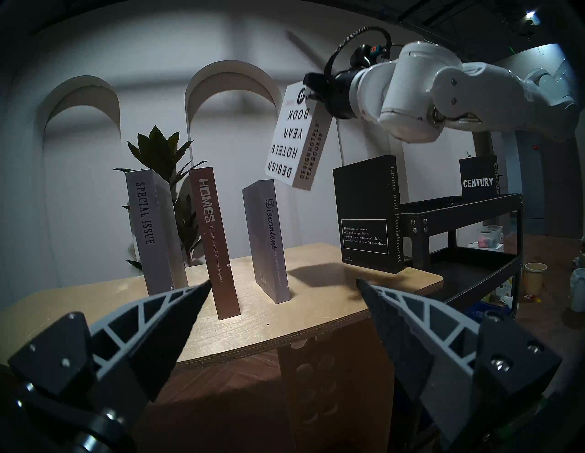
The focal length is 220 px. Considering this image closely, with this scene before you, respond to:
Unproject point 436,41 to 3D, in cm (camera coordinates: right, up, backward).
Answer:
(226.5, 277.2, -265.1)

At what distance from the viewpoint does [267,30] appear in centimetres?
175.5

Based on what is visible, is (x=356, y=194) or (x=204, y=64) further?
(x=204, y=64)

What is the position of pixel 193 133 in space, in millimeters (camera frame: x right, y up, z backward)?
(-775, 773, -1791)

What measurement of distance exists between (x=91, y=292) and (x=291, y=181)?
71.5 centimetres

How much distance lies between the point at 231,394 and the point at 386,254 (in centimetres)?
115.3

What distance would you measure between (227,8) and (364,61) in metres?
2.237

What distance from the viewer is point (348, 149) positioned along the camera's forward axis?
88.68 inches

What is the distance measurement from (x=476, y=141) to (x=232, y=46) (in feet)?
11.902

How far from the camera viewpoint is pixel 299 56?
1858mm

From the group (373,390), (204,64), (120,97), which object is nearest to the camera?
(373,390)

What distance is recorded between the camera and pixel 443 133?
7.975 feet

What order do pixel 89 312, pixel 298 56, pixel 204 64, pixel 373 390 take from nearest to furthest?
1. pixel 89 312
2. pixel 373 390
3. pixel 204 64
4. pixel 298 56

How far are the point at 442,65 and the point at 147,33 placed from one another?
228.1 centimetres

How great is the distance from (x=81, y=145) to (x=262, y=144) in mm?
1513

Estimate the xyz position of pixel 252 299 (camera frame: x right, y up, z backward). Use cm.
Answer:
(-7.0, -15.7, -46.2)

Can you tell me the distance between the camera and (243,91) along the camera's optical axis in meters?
1.901

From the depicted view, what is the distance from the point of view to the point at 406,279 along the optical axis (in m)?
0.453

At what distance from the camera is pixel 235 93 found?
188.2cm

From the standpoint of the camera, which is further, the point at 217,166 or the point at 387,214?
the point at 217,166

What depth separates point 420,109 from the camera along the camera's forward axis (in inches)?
8.34

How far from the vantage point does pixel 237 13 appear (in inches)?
65.39
